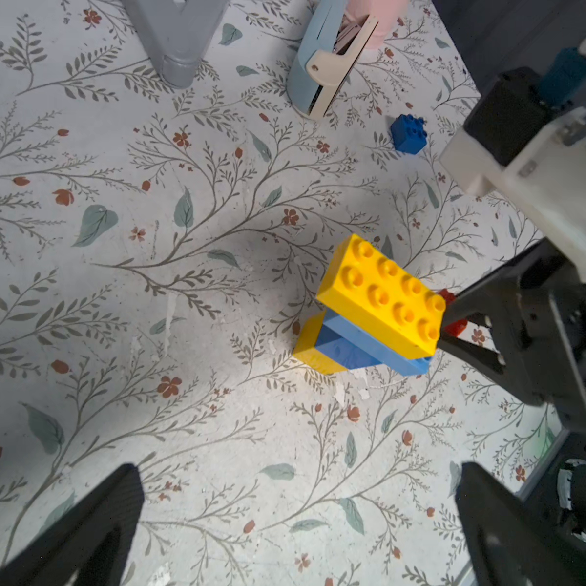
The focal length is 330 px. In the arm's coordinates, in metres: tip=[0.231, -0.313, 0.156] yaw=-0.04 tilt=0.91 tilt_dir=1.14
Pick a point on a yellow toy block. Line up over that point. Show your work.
Yellow toy block: at (377, 310)
Where the gripper would land: (203, 446)
Offset right in the picture ≈ 0.055 m
Offset up in the picture ≈ 0.061 m
Picture right, in the arm's axes = (cos(yaw), sin(yaw)) = (cos(-0.04), sin(-0.04)) = (0.999, -0.040)
Picture up, in the arm's axes = (-sin(yaw), cos(yaw)) = (0.040, 0.999)
Move = offset right × picture right + offset up × picture up = 0.055 × (0.999, -0.040) + 0.061 × (0.040, 0.999) = (0.057, 0.059) m
Goal = tip + move = (0.231, -0.313) + (0.057, 0.059) = (0.288, -0.254) m
Length of the move = √(0.057² + 0.059²) = 0.082 m
Already lined up (within 0.02 m)? 0.082 ≥ 0.02, so no
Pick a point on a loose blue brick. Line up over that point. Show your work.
Loose blue brick: at (410, 133)
Where the gripper would land: (203, 446)
Offset right in the picture ≈ 0.193 m
Offset up in the picture ≈ 0.294 m
Picture right, in the arm's axes = (cos(yaw), sin(yaw)) = (cos(-0.04), sin(-0.04)) = (0.999, -0.040)
Picture up, in the arm's axes = (-sin(yaw), cos(yaw)) = (0.040, 0.999)
Move = offset right × picture right + offset up × picture up = 0.193 × (0.999, -0.040) + 0.294 × (0.040, 0.999) = (0.205, 0.286) m
Goal = tip + move = (0.231, -0.313) + (0.205, 0.286) = (0.436, -0.027) m
Length of the move = √(0.205² + 0.286²) = 0.352 m
Already lined up (within 0.02 m)? 0.352 ≥ 0.02, so no
